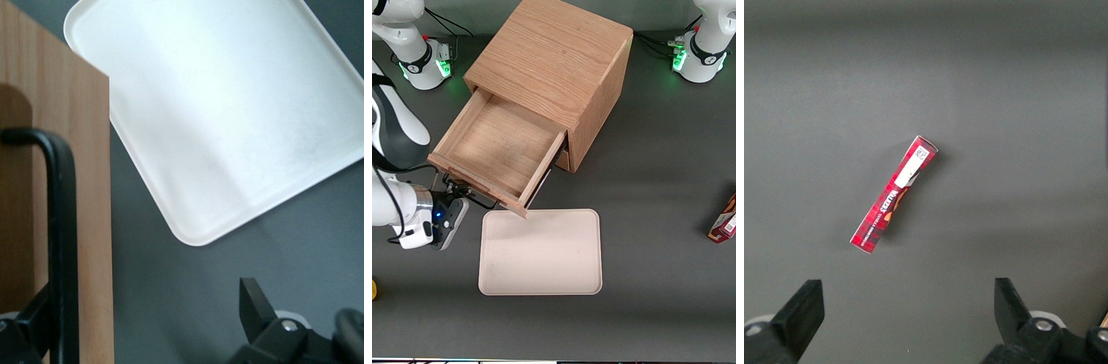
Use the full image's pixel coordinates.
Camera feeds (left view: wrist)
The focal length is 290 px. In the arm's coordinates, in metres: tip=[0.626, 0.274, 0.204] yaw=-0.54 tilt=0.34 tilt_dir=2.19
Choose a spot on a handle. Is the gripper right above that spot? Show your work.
Handle: pixel (64, 228)
Where the gripper would land: (217, 225)
Offset right in the image ≈ -0.021 m
Offset up in the image ≈ 0.034 m
Image right, in the arm's axes = (cos(yaw), sin(yaw)) = (cos(-0.54), sin(-0.54)) = (0.858, -0.514)
Image up, in the arm's axes = (-sin(yaw), cos(yaw)) = (0.514, 0.858)
Move = offset right × image right + offset up × image up = -0.021 × (0.858, -0.514) + 0.034 × (0.514, 0.858) = (-0.001, 0.040) m
Target = tip + move = (0.626, 0.274) + (-0.001, 0.040) = (0.625, 0.314) m
Distance to move = √((-0.001)² + 0.040²) = 0.040 m
Lined up (within 0.02 m)? 0.040 ≥ 0.02, so no
